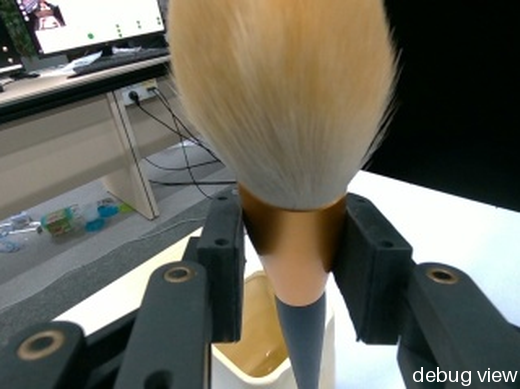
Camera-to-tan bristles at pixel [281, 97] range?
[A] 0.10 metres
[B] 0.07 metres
[B]

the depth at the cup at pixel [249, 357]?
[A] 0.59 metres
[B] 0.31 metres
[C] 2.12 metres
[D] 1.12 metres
[B]

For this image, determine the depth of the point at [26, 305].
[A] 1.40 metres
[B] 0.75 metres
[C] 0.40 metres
[A]

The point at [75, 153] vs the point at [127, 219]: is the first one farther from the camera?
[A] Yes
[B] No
[B]

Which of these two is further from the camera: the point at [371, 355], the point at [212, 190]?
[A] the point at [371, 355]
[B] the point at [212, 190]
[B]

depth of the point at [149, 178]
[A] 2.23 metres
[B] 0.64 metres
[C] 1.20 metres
[A]

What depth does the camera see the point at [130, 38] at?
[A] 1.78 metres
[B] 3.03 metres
[A]

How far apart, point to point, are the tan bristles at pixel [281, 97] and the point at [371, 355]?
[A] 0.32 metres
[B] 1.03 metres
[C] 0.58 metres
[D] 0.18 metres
[A]

